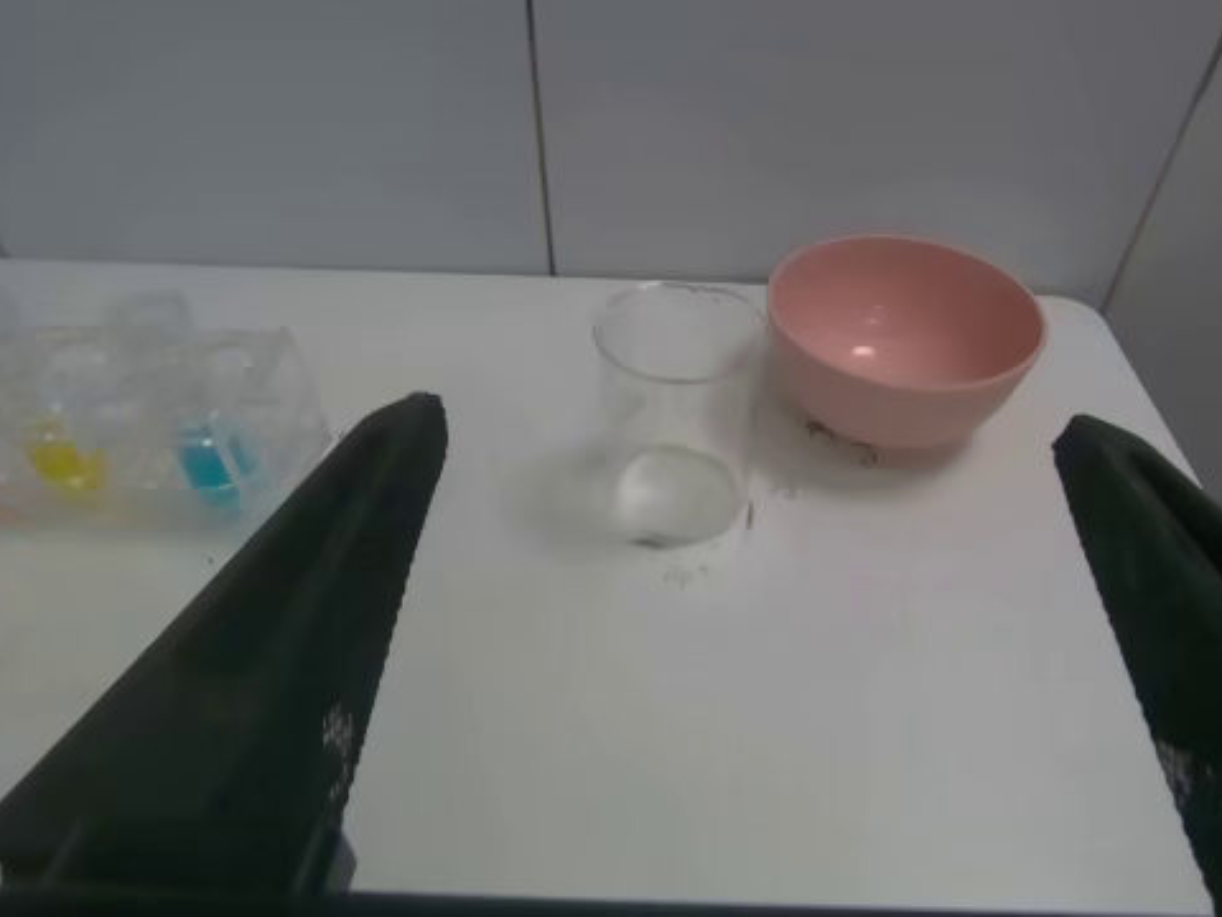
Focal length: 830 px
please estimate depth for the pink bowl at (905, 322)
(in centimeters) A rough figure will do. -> It's 51 centimeters away.
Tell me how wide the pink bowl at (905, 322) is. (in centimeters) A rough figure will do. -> My estimate is 14 centimeters.
